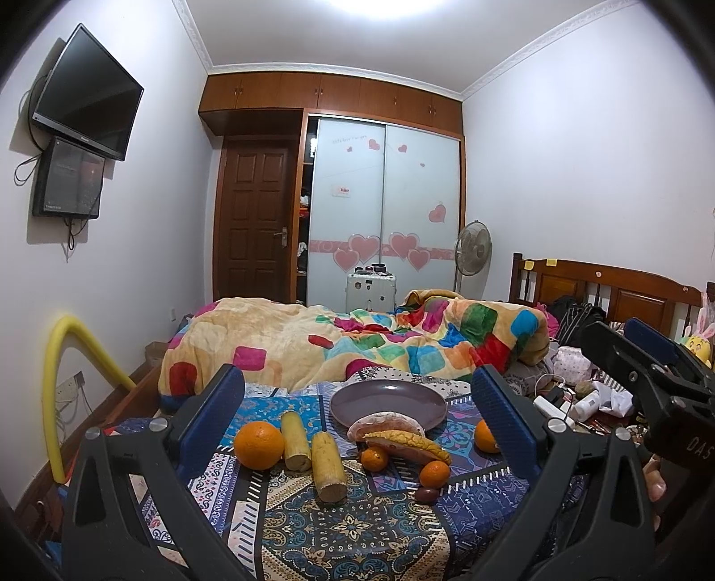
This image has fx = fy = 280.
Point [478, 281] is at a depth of 2.19 meters.
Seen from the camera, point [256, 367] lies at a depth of 0.66 meters.
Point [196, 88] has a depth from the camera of 1.61 meters.
